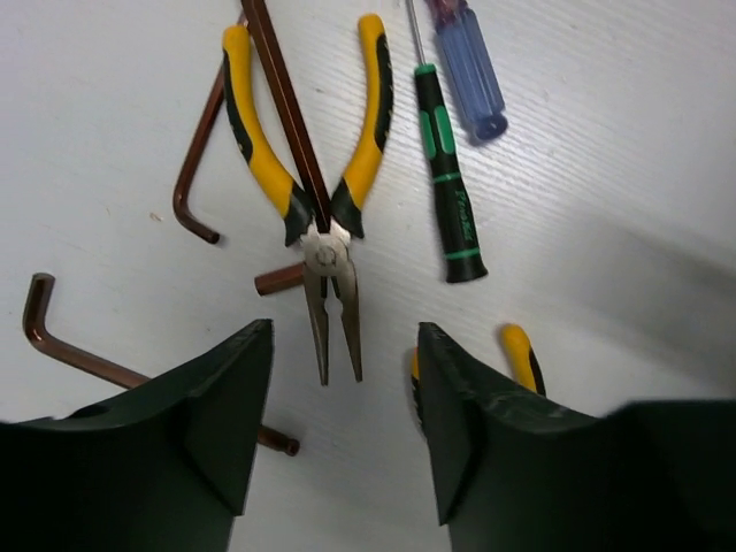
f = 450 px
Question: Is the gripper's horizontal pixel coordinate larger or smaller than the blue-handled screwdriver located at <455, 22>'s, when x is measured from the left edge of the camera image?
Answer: smaller

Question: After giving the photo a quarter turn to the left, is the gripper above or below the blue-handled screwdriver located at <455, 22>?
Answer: below

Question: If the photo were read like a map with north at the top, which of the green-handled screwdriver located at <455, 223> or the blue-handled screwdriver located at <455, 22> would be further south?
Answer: the green-handled screwdriver

